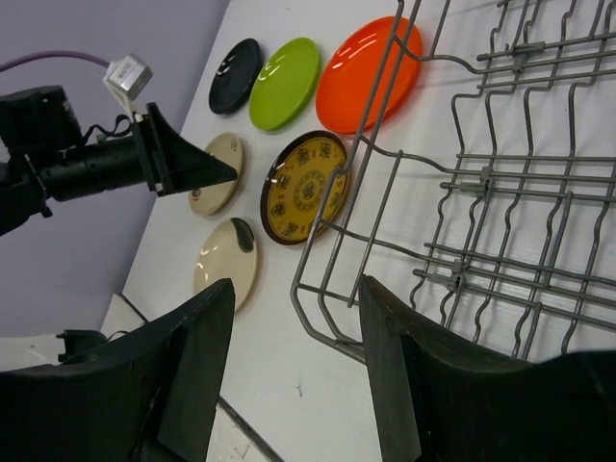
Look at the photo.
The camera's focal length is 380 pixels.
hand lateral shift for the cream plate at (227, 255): Left by 11.7 cm
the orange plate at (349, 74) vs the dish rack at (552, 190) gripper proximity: The dish rack
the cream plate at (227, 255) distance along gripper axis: 26.1 cm
